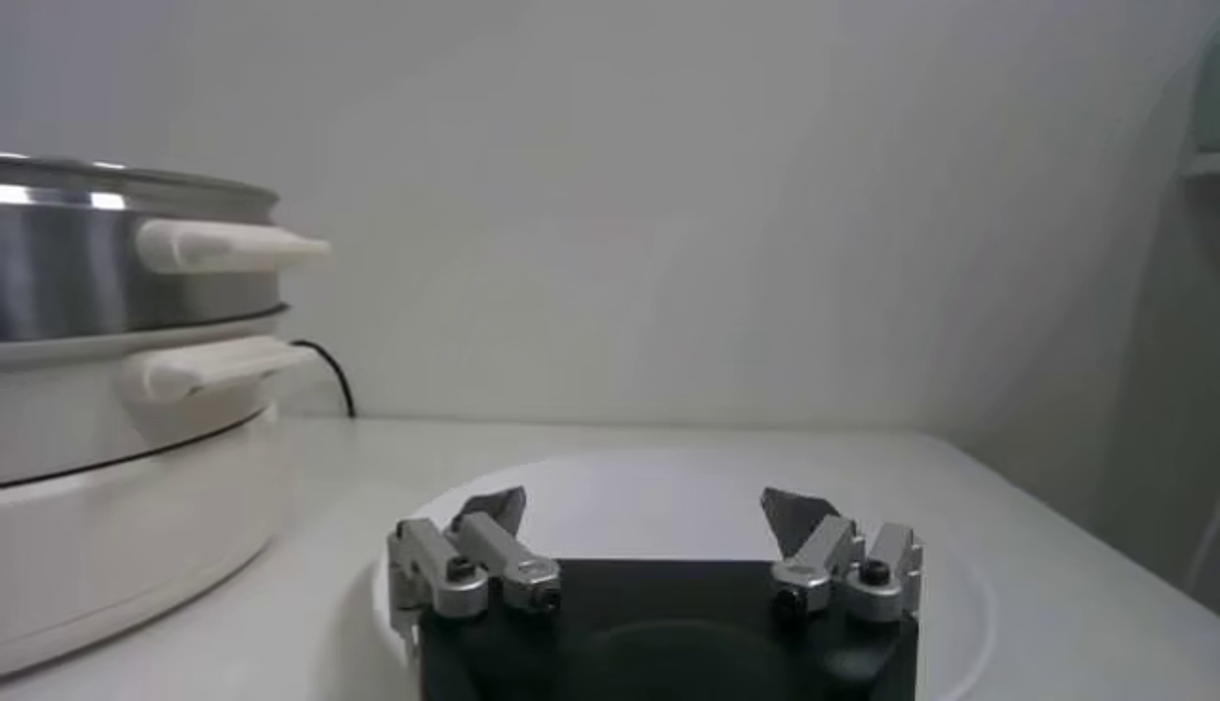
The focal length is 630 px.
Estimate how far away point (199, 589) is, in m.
0.32
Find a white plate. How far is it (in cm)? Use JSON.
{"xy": [645, 505], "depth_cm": 44.1}
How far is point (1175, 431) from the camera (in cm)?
68.9
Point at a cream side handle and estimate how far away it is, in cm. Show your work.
Position in the image: (180, 244)
Edge pixels: (138, 246), (328, 246)
Apparent size = 328 - 138 = 190 px
True size: about 9.0 cm
Distance = focal length * true size / apparent size = 630 * 9.0 / 190 = 29.8 cm
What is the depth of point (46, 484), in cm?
26.1
